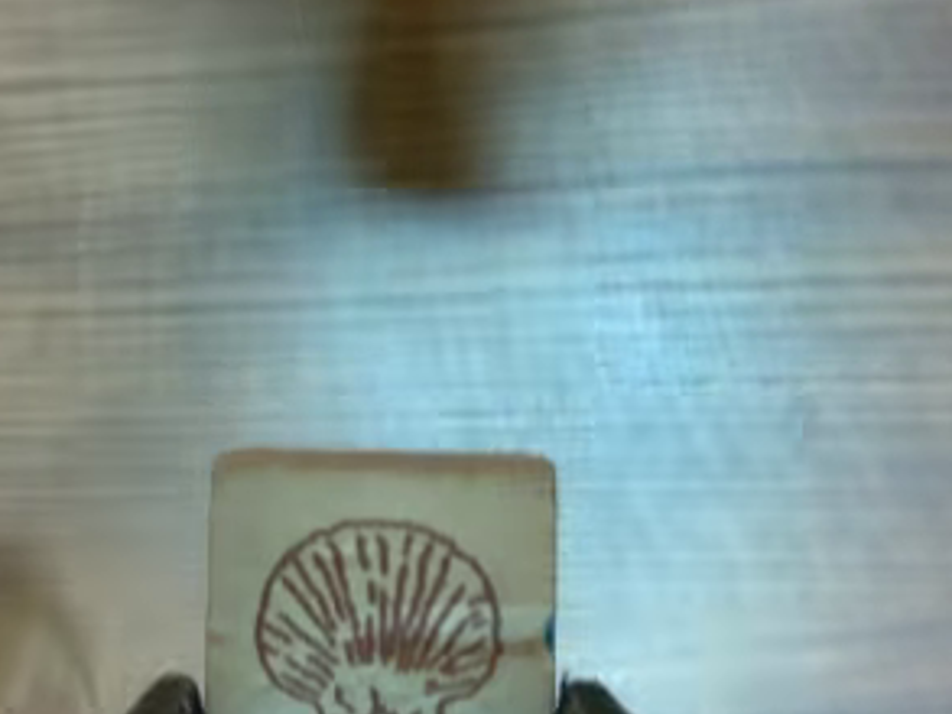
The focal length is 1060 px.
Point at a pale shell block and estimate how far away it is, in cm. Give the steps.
Position in the image: (381, 550)
Opposite edges: (209, 627), (544, 627)
Size in pixels = 544 - 209 = 335 px
Real size ≈ 2.8 cm
Distance = focal length · real size / size in pixels = 1060 · 2.8 / 335 = 8.9 cm
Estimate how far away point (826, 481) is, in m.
0.161
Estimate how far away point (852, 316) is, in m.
0.144
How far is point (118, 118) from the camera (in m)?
0.139
